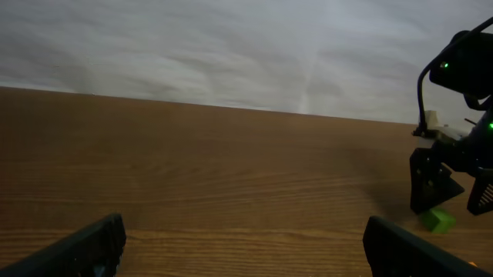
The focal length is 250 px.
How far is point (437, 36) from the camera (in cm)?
60.4
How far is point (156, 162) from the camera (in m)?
0.40
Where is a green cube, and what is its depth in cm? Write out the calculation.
Position in the image: (437, 219)
Endpoints: (428, 228), (445, 211)
Span in pixels = sqrt((445 - 428)^2 + (228 - 211)^2) = 24 px
Actual span ≈ 3.4 cm
Depth = focal length * actual span / span in pixels = 250 * 3.4 / 24 = 35.4 cm
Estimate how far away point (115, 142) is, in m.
0.43
